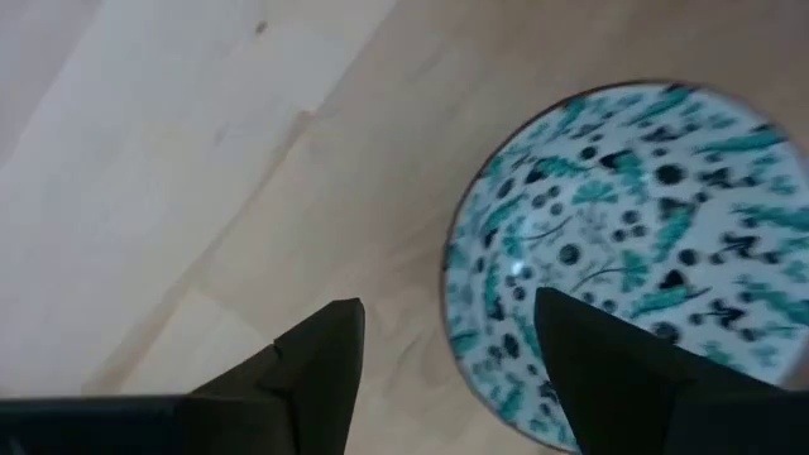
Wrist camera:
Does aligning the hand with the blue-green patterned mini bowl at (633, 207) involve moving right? Yes.
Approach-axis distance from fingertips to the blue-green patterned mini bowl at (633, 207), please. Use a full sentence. Counting only the direction the gripper points, the blue-green patterned mini bowl at (633, 207) is ahead of the jaw tips by 6.0 cm.
